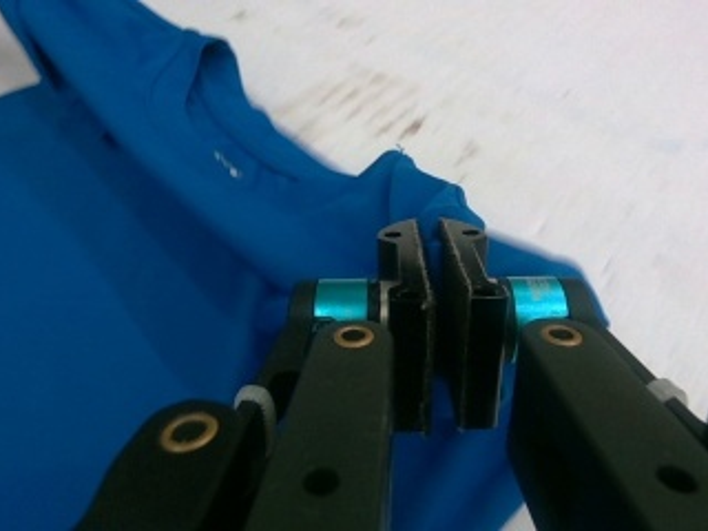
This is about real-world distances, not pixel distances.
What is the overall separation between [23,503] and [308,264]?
9.7cm

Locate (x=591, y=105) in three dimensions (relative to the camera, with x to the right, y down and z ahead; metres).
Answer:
(0.125, -0.084, 0.244)

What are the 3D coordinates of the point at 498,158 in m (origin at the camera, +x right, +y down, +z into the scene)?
(0.069, -0.051, 0.224)

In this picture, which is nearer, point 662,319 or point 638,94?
point 662,319

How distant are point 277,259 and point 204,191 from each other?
0.046 meters

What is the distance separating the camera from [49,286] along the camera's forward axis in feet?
0.628

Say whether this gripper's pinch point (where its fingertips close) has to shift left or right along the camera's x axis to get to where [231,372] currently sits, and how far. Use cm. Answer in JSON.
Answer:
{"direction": "left", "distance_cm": 5.4}

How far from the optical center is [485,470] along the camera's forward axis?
108 mm

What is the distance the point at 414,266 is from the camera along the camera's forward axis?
9.0 cm

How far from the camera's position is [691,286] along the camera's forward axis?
170 millimetres

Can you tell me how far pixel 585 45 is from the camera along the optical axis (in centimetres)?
28.3

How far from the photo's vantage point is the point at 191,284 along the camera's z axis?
0.184 meters

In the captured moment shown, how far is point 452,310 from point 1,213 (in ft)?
0.720

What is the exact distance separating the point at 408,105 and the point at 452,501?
0.207m

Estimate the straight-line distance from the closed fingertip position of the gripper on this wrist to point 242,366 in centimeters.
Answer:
7.3

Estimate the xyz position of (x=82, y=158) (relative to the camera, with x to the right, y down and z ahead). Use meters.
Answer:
(-0.130, -0.052, 0.237)

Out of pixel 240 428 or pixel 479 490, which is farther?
pixel 479 490

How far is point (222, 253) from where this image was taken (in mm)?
187

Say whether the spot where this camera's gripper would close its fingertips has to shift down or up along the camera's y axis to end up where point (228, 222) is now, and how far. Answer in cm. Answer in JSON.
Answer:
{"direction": "up", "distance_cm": 2.2}

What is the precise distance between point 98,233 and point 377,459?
0.634 feet

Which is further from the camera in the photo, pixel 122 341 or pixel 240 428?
pixel 122 341

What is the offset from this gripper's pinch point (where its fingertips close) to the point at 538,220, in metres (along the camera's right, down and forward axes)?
(0.062, -0.025, 0.085)

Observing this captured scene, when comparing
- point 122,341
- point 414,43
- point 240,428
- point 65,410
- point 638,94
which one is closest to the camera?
point 240,428

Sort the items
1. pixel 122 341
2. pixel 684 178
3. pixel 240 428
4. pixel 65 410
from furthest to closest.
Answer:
1. pixel 684 178
2. pixel 122 341
3. pixel 65 410
4. pixel 240 428

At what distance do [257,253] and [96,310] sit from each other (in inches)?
2.65

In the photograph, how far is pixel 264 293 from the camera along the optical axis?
173mm

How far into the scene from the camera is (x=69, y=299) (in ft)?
0.613
